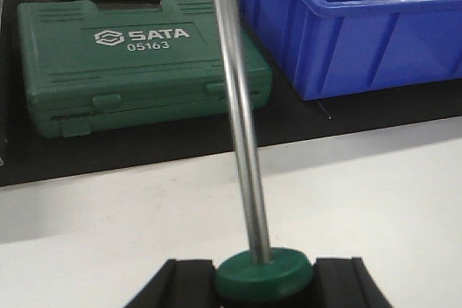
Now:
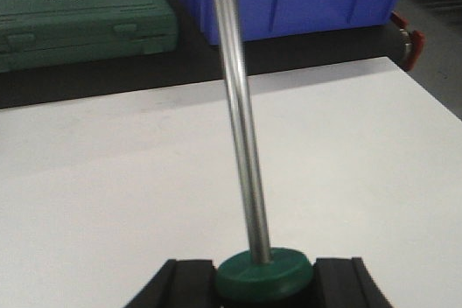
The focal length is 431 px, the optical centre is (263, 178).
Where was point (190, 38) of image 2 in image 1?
[279, 90]
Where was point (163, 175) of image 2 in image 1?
hidden
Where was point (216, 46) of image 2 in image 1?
[309, 102]
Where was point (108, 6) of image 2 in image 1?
[198, 60]
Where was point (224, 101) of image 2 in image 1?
[321, 169]
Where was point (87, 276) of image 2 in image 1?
out of view
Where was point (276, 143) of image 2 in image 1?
[386, 225]
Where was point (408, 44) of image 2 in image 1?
out of view
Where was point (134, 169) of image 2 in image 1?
hidden
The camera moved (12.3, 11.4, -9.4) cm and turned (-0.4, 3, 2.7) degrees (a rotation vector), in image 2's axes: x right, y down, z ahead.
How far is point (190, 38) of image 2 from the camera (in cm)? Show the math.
In image 1: (279, 90)
Lens distortion: small
Corrected for the turn = (279, 90) rotated by (0.4, -3, -2.7) degrees = (252, 87)
Parallax in x = 252 - 190 = 62 px
Pixels from centre = 252 - 263 = -11 px
Depth = (focal length * move right - pixels from centre * move ahead) / parallax = (431 * 12.3 - (-11) * (-9.4)) / 62 = (5301.3 - 103.4) / 62 = 5197.9 / 62 = 83.8 cm
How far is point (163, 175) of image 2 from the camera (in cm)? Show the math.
In image 1: hidden, so can't triangulate
Depth ~ 63.2 cm
